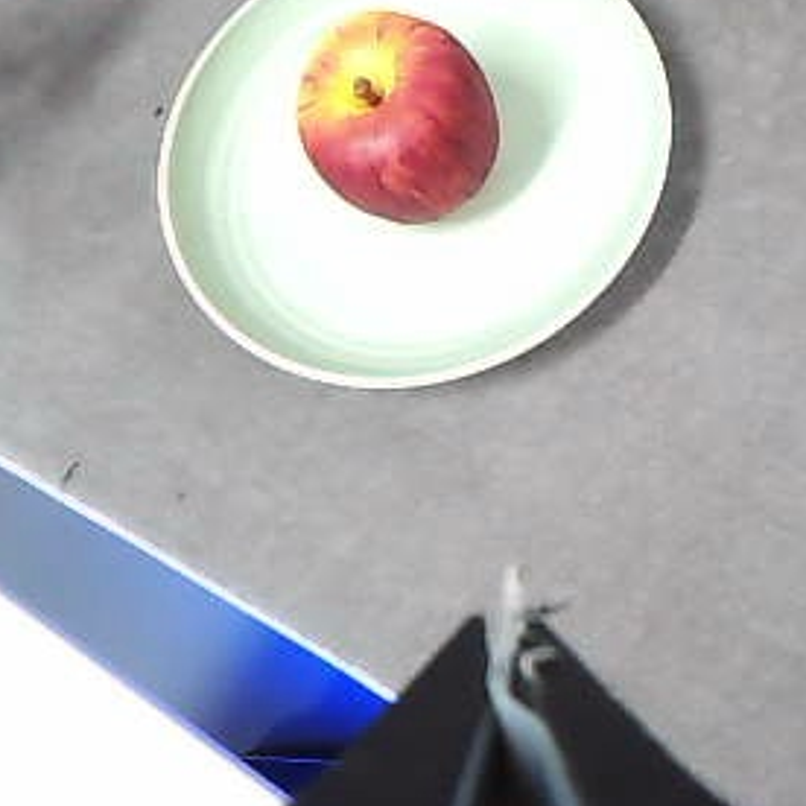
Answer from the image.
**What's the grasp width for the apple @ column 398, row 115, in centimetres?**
About 7.2 cm

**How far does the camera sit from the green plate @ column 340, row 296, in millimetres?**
About 504 mm

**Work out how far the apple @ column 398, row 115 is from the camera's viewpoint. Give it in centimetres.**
About 45.3 cm

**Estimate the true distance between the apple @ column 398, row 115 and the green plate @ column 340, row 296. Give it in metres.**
About 0.082 m

